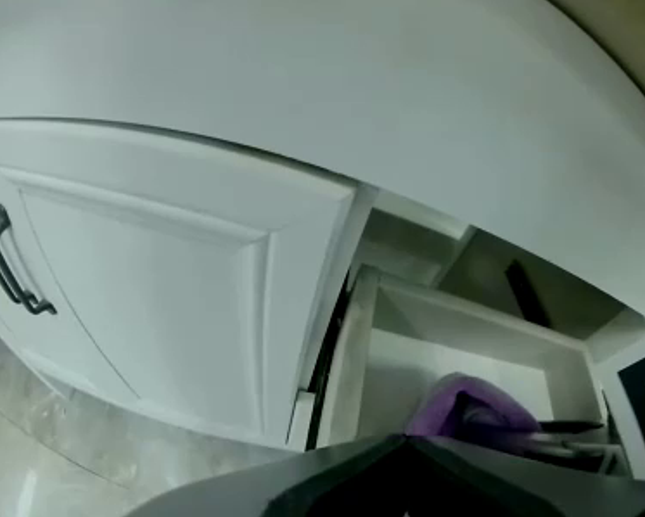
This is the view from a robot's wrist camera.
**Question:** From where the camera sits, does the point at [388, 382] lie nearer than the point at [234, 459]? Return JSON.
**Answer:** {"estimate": true}

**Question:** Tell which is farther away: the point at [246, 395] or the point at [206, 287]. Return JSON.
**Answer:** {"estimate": "point at [246, 395]"}

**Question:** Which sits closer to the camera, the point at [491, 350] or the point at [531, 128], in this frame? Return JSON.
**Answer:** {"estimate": "point at [531, 128]"}

